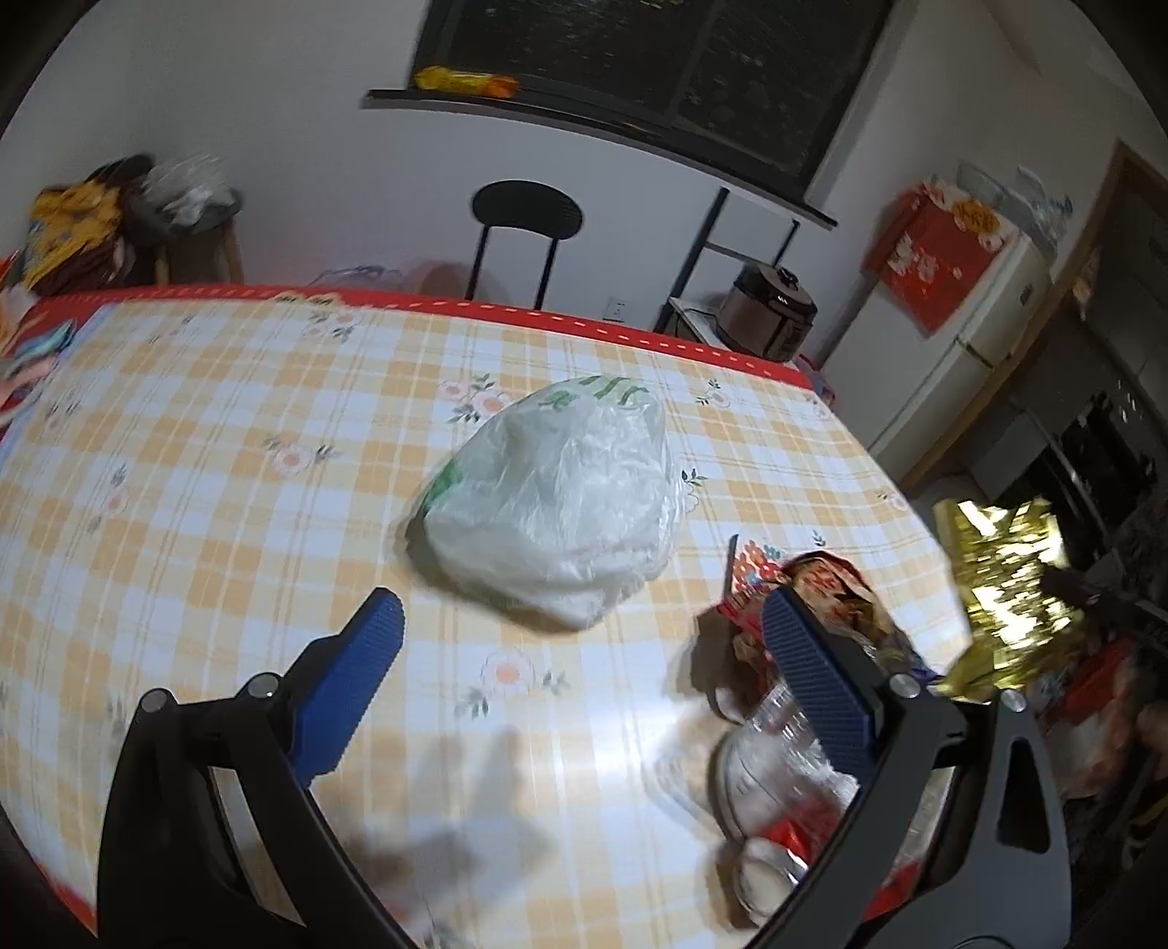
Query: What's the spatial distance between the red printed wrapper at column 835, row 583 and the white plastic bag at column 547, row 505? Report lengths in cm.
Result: 21.0 centimetres
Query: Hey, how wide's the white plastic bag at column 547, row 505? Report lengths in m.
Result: 0.169 metres
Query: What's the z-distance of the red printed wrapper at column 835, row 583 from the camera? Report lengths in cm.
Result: 27.6 centimetres
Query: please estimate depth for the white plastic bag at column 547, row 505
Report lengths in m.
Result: 0.241 metres
